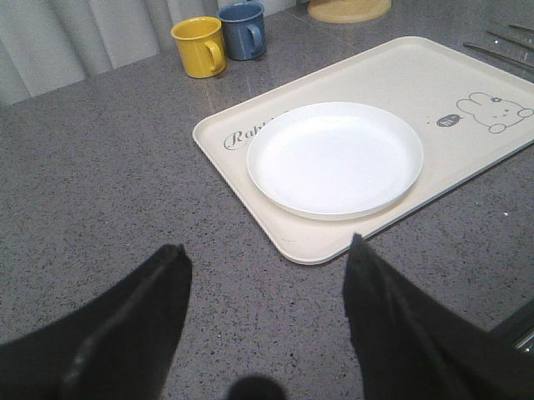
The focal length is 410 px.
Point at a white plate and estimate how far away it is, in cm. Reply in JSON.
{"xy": [338, 160], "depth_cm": 44.4}
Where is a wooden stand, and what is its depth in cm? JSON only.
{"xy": [349, 16], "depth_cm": 70.9}
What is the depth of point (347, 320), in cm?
31.2
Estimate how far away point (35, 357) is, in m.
0.07
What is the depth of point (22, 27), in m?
0.59
